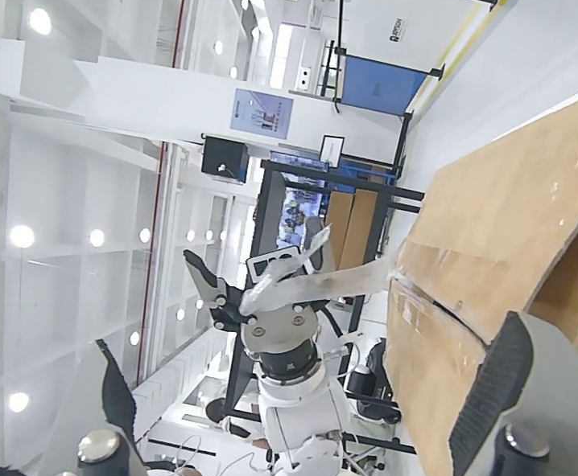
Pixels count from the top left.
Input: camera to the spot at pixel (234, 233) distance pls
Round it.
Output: 264 in.
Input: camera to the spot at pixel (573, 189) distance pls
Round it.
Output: 6 in.
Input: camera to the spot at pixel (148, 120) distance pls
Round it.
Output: 175 in.
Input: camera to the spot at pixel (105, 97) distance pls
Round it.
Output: 178 in.
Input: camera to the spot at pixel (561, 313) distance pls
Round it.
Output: 6 in.
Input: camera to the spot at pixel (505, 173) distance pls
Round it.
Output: 9 in.
